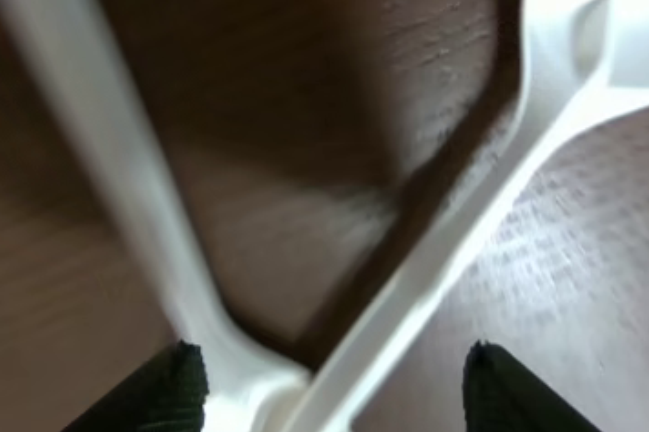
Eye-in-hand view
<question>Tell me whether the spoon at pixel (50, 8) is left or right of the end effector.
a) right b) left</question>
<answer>b</answer>
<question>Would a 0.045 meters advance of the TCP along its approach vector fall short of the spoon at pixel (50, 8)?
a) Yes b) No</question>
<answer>b</answer>
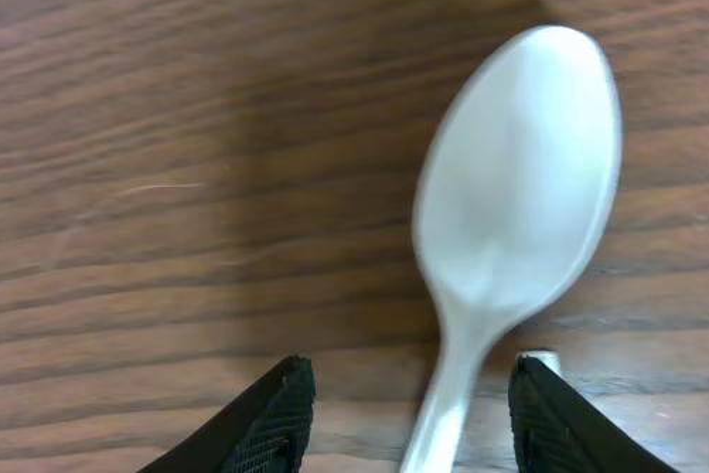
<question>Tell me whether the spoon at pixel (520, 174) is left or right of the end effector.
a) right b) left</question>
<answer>a</answer>
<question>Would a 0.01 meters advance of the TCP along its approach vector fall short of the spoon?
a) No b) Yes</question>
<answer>b</answer>
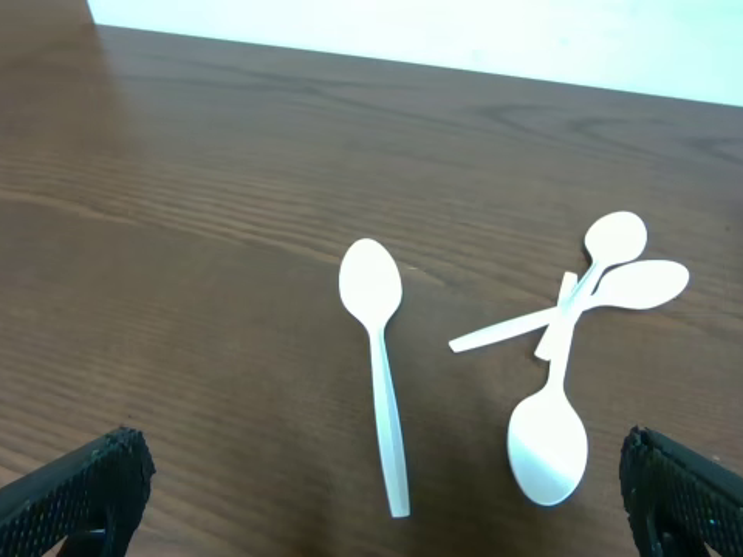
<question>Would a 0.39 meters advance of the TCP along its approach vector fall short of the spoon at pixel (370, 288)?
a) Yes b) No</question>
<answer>b</answer>
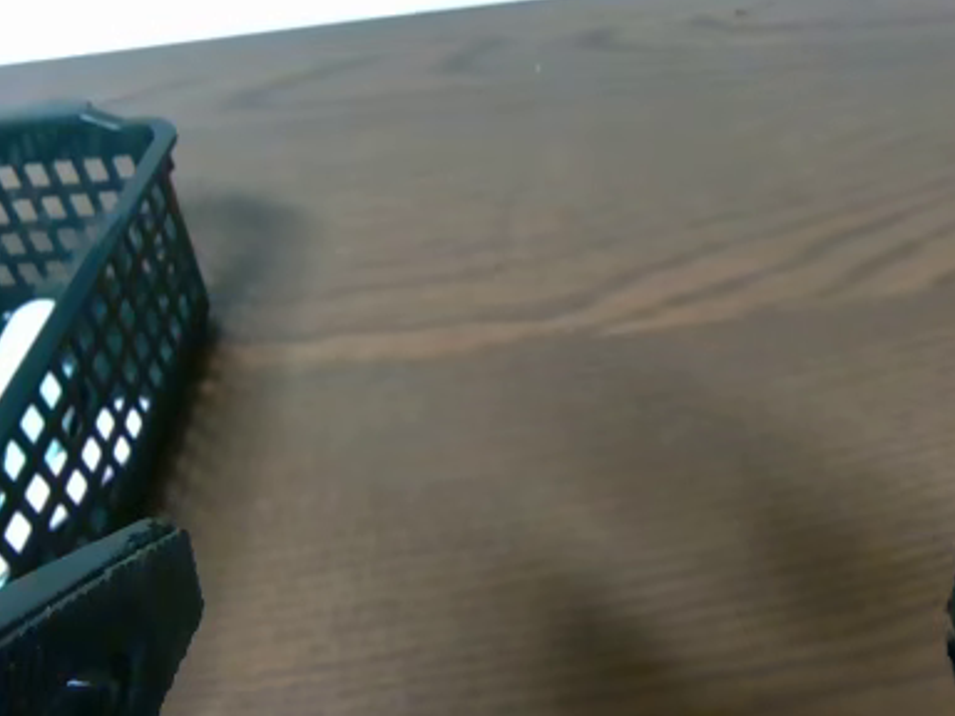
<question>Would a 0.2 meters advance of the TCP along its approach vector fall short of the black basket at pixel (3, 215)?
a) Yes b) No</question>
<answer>a</answer>
